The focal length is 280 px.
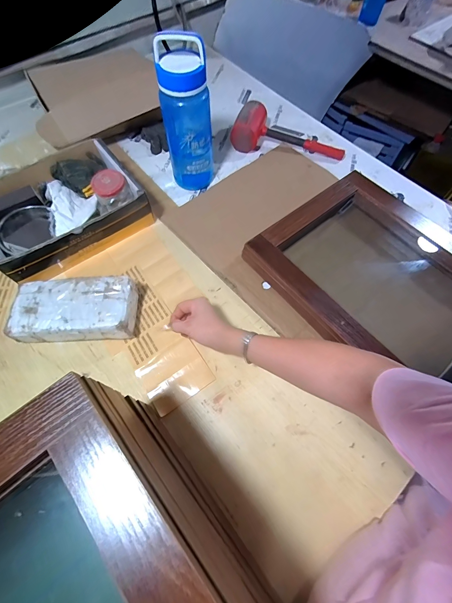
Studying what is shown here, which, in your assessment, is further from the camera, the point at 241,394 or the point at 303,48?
the point at 303,48

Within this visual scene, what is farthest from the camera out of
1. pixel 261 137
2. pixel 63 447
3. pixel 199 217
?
pixel 261 137

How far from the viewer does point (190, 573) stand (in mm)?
192

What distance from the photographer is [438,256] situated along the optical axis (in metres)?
0.579

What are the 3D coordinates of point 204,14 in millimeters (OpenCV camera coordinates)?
(-82, -1076, 1056)

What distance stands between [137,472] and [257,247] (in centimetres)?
43.7

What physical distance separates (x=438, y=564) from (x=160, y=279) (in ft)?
1.757

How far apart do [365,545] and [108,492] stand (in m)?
0.342

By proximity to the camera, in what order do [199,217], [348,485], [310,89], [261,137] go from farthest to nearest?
[310,89]
[261,137]
[199,217]
[348,485]

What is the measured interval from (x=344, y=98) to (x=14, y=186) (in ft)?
4.920

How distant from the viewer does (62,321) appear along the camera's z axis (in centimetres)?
48.1

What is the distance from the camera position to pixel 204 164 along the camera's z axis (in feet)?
2.196

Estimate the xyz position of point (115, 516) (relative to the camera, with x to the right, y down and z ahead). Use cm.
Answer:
(-8.0, 15.6, 20.3)

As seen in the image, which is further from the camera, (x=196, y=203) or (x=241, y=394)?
(x=196, y=203)

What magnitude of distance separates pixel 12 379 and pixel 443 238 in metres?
0.869

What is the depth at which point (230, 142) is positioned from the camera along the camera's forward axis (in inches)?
31.64

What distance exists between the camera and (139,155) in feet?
2.564

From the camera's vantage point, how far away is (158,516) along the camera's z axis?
207 mm

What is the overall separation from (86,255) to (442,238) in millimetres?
751

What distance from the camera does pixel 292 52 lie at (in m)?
1.085

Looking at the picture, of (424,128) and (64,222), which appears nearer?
(64,222)

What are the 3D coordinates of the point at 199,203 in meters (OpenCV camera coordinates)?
(-0.067, -0.248, 0.712)

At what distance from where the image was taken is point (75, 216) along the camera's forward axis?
56.0 centimetres
